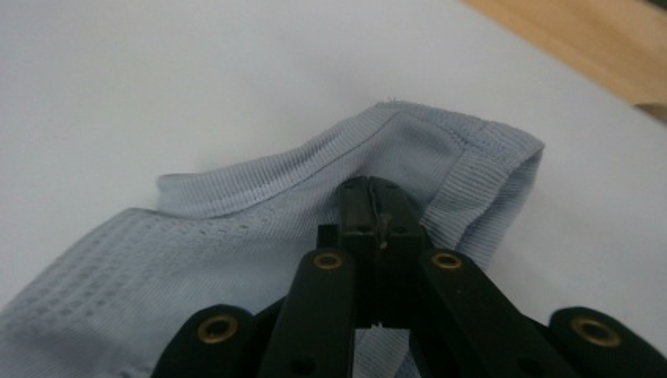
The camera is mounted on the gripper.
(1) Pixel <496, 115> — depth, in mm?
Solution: That's 152 mm.
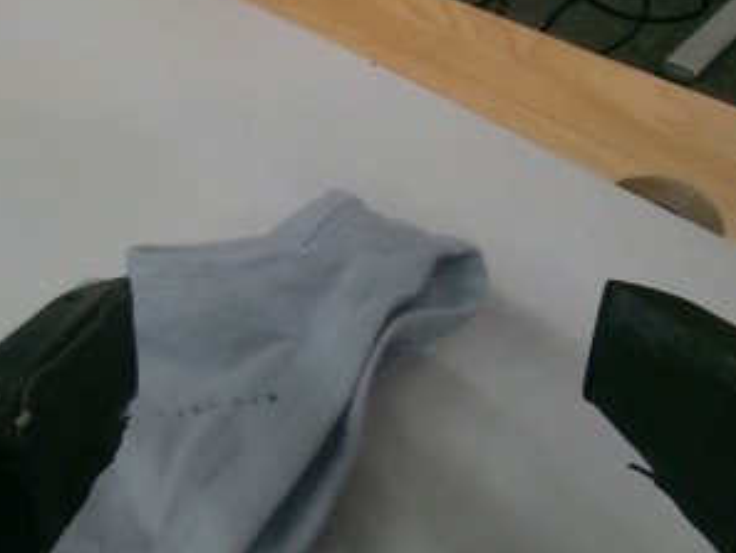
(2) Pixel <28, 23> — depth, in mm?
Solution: That's 329 mm.
